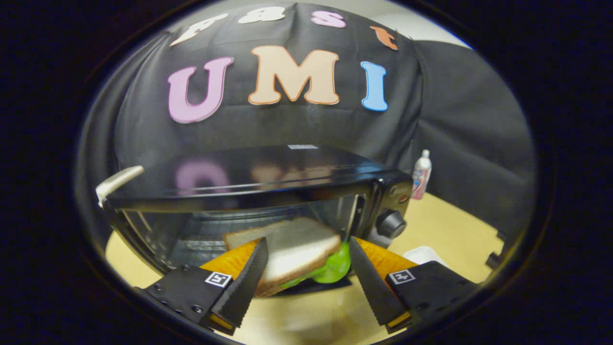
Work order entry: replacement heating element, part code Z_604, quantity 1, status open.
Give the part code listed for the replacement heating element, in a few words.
Z_604
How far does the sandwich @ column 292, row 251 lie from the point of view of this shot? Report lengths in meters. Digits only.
0.136
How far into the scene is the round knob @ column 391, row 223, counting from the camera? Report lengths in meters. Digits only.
0.132
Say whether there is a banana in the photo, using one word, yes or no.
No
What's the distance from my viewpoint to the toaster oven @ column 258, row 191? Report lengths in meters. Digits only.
0.092
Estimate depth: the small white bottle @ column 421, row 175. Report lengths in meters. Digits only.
0.417
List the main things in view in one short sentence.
A toaster oven, a sandwich with something green in it, a bottle, colored letters on dark cloth, and two gripper fingers are in view.
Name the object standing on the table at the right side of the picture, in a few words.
A white and pink bottle
